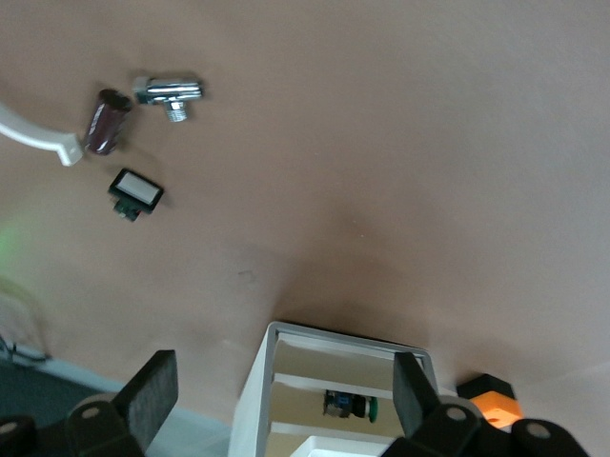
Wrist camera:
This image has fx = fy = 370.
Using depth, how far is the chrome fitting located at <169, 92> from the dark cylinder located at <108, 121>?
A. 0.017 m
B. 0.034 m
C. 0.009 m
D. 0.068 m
D.

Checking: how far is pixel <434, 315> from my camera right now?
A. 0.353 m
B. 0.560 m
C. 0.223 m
B.

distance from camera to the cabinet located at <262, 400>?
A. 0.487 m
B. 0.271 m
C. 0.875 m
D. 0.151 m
A.

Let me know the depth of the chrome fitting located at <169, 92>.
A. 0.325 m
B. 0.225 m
A.

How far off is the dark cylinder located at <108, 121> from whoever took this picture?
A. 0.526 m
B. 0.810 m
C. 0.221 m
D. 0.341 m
D.

